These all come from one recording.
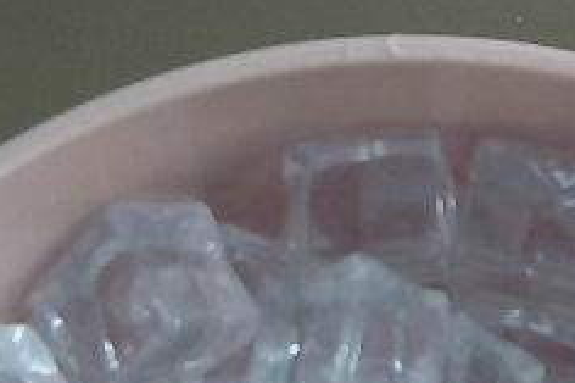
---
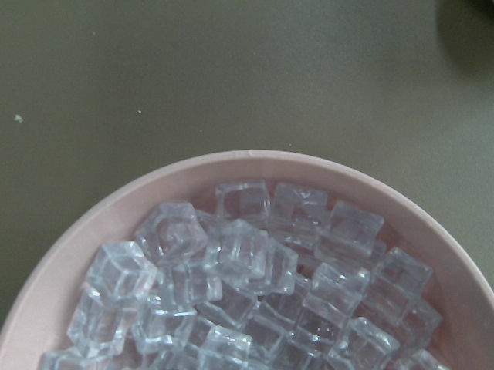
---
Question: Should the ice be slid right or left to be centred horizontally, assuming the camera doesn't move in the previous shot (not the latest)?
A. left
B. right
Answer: B. right

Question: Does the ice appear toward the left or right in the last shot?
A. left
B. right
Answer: A. left

